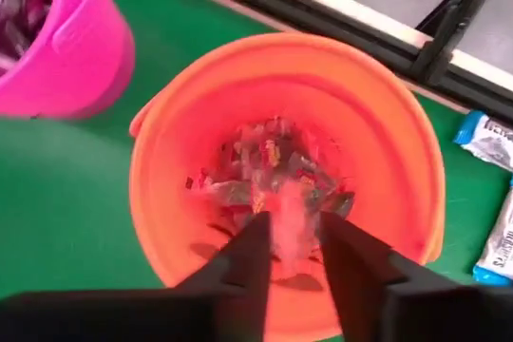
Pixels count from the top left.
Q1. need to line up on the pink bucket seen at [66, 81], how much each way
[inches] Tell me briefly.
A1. 5.2 inches left and 1.7 inches up.

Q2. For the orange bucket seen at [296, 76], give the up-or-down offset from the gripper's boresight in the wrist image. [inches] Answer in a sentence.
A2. The orange bucket seen at [296, 76] is 1.8 inches up.

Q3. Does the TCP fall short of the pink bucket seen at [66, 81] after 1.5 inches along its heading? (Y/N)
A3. Y

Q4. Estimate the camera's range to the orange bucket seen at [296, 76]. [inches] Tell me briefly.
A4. Depth: 6.9 inches.

